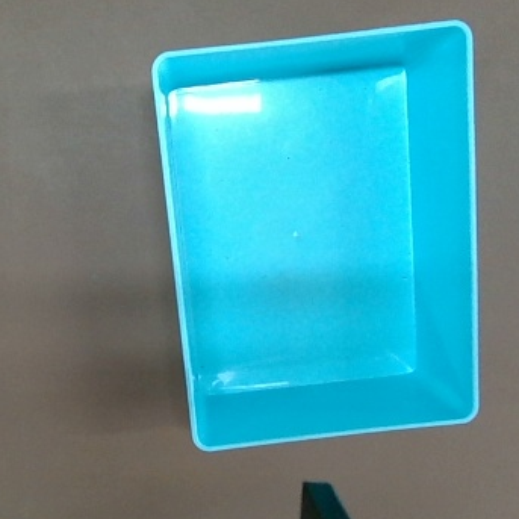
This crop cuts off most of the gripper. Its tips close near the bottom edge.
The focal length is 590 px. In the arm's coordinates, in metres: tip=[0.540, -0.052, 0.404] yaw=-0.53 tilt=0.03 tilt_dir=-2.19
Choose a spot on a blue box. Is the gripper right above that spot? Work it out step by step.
Blue box: pixel (318, 153)
Spot straight below the gripper: (158, 285)
Gap right in the image: about 0.150 m
Gap up in the image: about 0.124 m
Image right, in the arm's axes = (cos(yaw), sin(yaw)) = (cos(-0.53), sin(-0.53)) = (0.863, -0.506)
Image up, in the arm's axes = (-sin(yaw), cos(yaw)) = (0.506, 0.863)
Move = gap right * image right + gap up * image up = 0.150 * (0.863, -0.506) + 0.124 * (0.506, 0.863) = (0.192, 0.031) m
New position = tip + move = (0.540, -0.052) + (0.192, 0.031) = (0.732, -0.021) m
Distance to move = sqrt(0.192^2 + 0.031^2) = 0.194 m
Lined up (within 0.02 m)? 0.194 >= 0.02, so no
